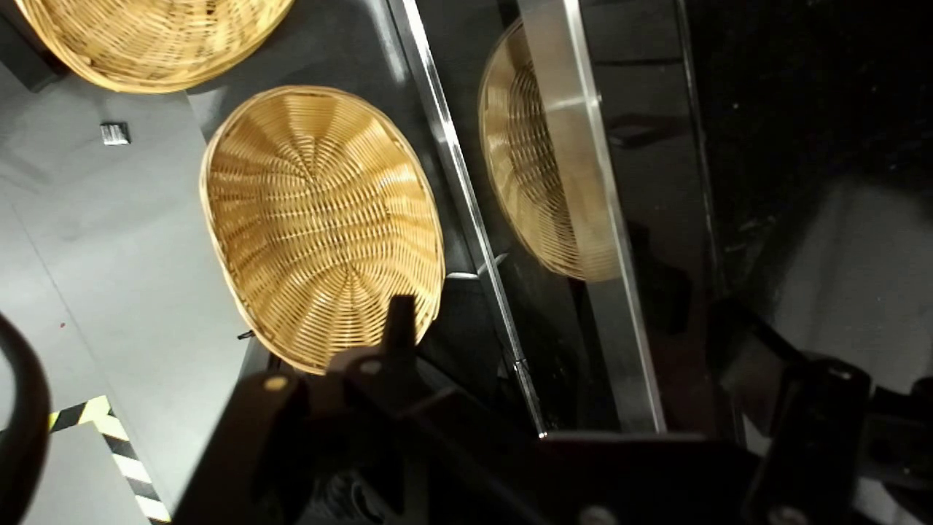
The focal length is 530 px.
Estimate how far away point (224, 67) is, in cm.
33.7
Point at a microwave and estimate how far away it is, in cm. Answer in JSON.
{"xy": [611, 349], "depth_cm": 18.6}
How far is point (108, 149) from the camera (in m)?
1.218
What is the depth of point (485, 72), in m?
0.391
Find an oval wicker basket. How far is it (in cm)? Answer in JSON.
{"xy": [328, 219], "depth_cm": 44.7}
